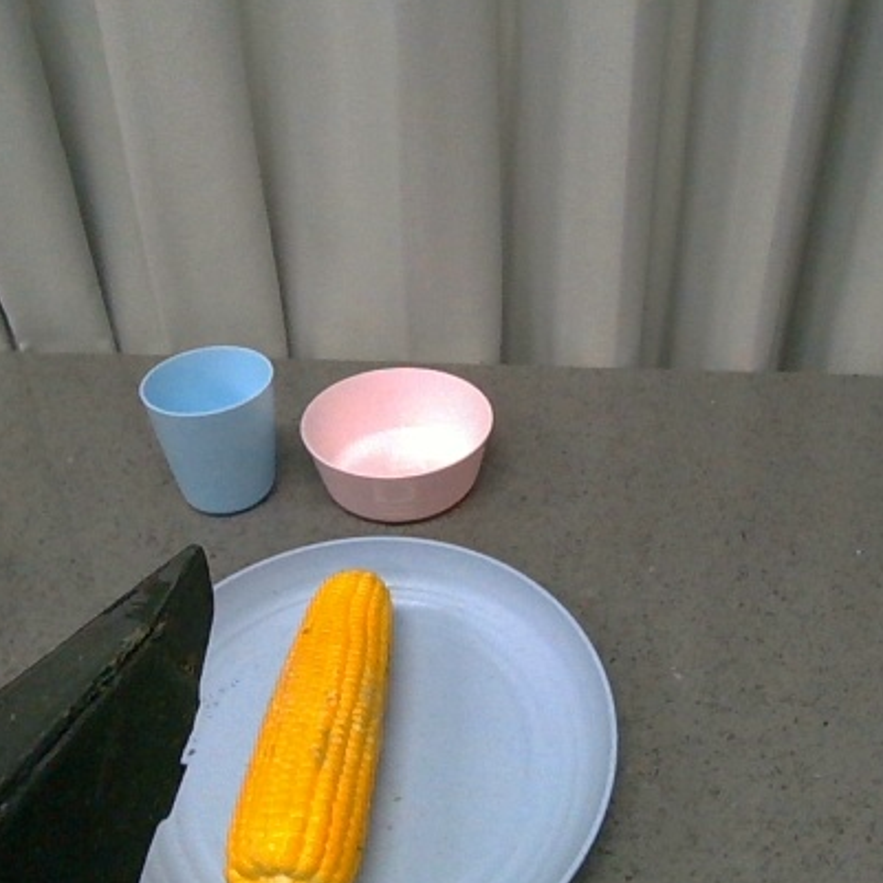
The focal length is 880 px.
the corn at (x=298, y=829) side relative to gripper (left/right): left
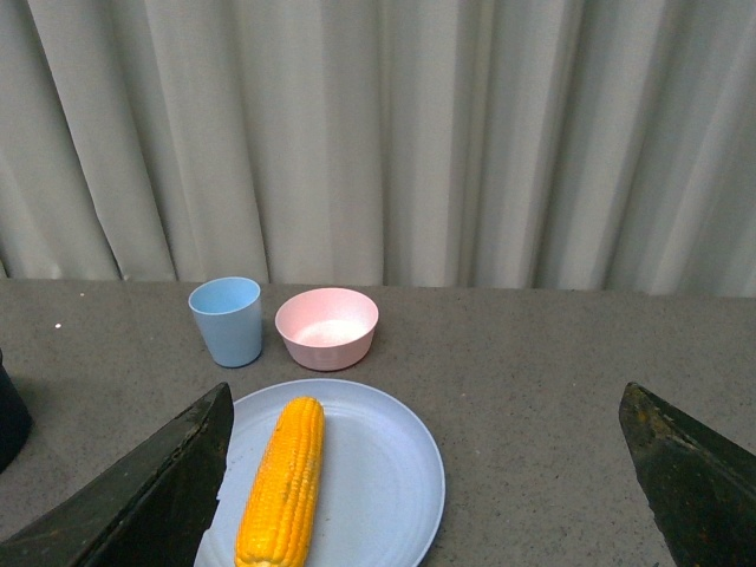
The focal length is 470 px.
the corn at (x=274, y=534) side relative to gripper (left/right): left
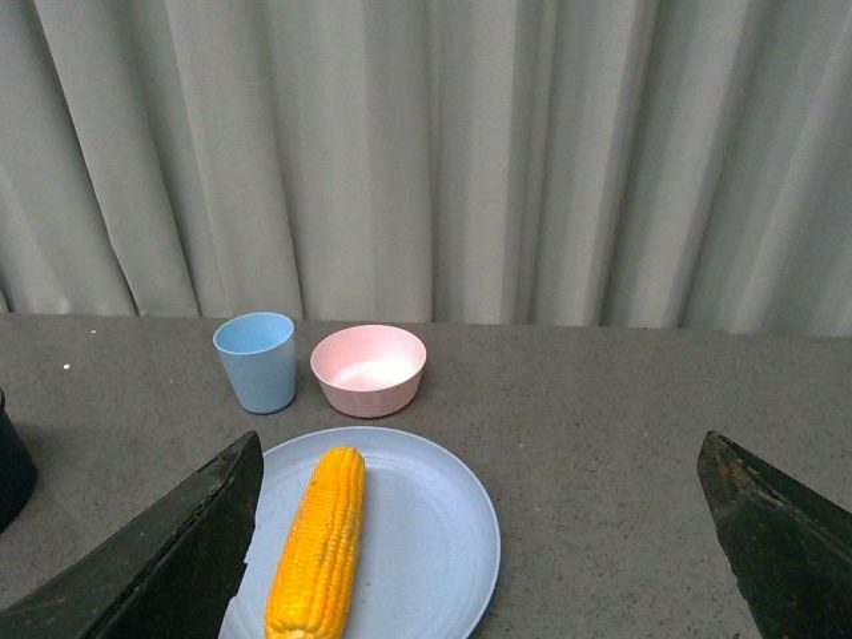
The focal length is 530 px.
the corn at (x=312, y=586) side relative to gripper (left/right): left
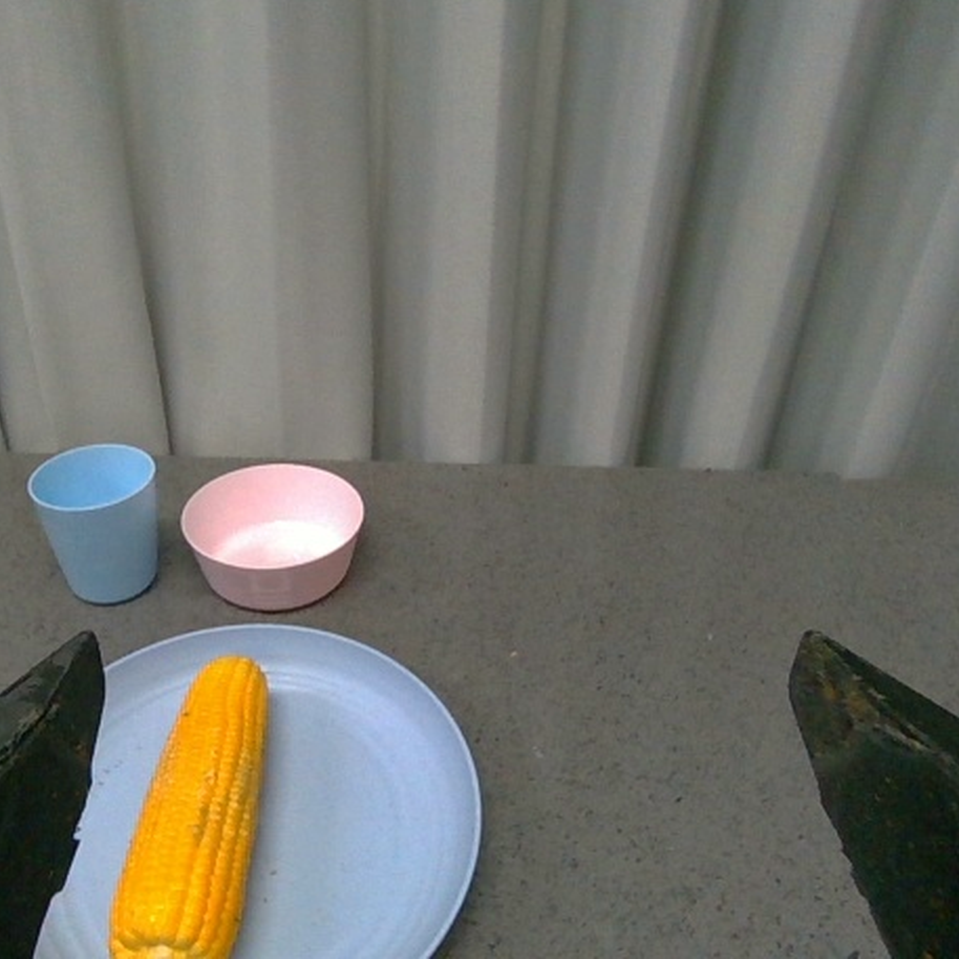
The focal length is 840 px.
the corn side relative to gripper (left/right): left
